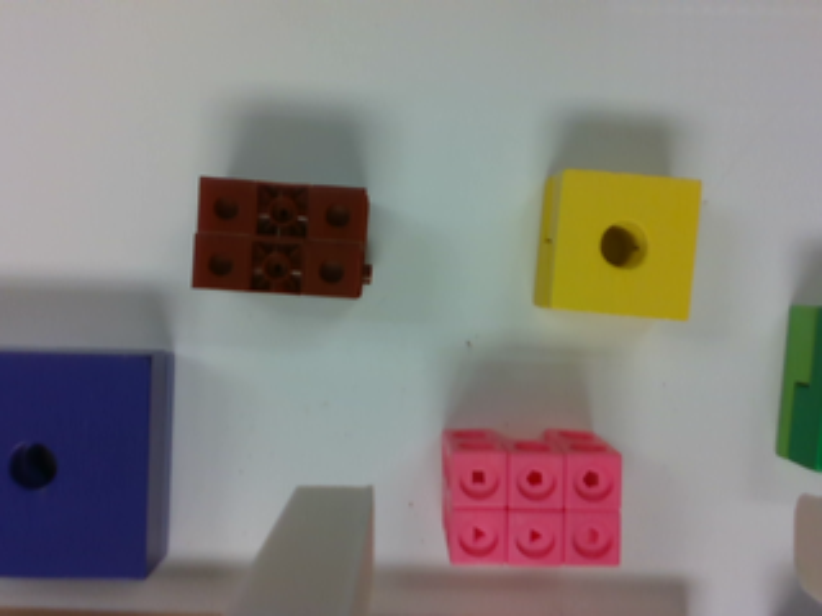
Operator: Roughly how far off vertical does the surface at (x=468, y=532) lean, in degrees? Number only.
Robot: 86
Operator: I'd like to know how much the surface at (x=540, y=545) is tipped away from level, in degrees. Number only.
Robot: 4
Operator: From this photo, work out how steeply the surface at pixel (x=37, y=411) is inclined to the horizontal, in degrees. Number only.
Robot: 1
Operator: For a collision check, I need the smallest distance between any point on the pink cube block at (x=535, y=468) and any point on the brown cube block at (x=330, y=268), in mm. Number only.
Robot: 75
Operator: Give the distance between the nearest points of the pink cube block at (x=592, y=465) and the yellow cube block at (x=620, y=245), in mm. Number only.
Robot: 46
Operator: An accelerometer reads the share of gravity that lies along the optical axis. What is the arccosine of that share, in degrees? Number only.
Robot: 3
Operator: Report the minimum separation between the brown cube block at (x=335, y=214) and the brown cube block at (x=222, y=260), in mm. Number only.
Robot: 20
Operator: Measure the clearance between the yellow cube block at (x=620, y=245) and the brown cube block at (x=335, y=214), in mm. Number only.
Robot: 66
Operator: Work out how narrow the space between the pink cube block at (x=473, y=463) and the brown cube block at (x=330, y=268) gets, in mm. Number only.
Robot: 62
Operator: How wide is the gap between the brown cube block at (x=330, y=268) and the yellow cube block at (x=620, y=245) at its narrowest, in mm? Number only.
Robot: 64
